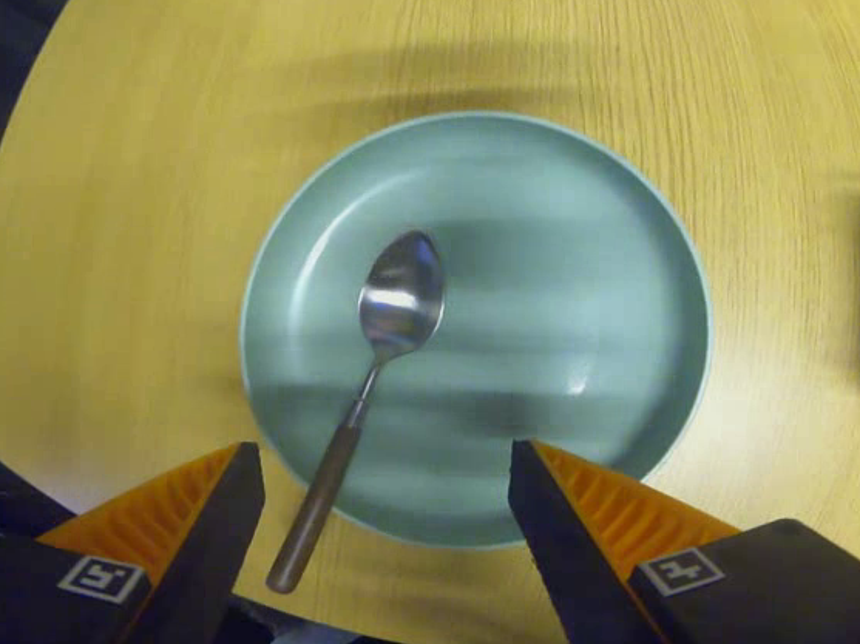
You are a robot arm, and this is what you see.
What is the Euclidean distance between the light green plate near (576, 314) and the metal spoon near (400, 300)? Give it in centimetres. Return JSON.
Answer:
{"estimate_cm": 7.9}
